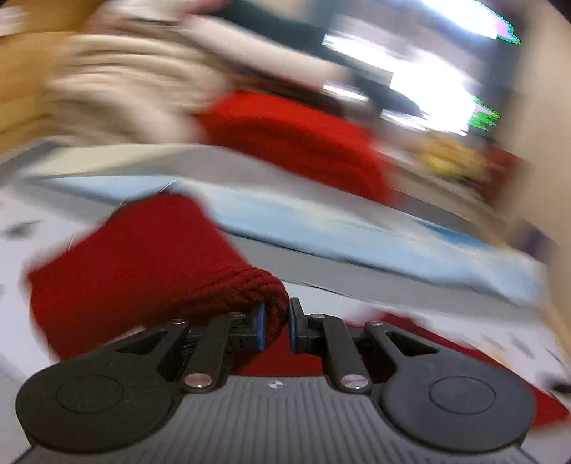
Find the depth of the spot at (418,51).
It's roughly 141 centimetres from the lens.
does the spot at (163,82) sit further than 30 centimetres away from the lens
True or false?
true
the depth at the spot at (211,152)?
Somewhere near 57 centimetres.
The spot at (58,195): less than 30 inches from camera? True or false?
true
